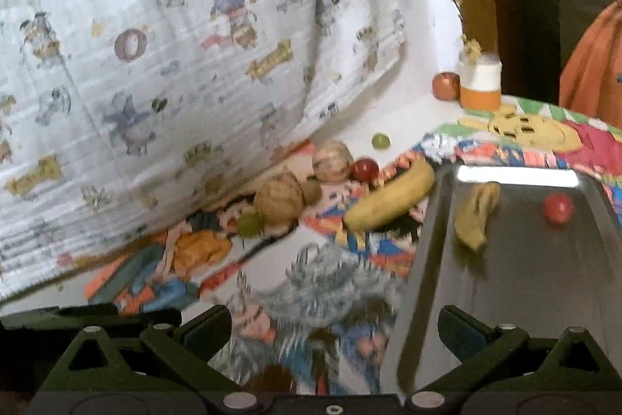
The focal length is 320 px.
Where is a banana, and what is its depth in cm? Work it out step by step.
Pixel: (384, 204)
Edge pixels: (382, 187), (400, 215)
Apparent size = √((400 - 382)² + (215 - 187)²) = 33 px
Real size ≈ 3.2 cm
Distance = focal length × real size / apparent size = 320 × 3.2 / 33 = 31.0 cm
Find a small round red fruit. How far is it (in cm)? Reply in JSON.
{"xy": [558, 207], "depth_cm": 25.2}
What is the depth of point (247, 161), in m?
0.386
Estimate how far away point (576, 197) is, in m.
0.278
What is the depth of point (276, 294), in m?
0.263
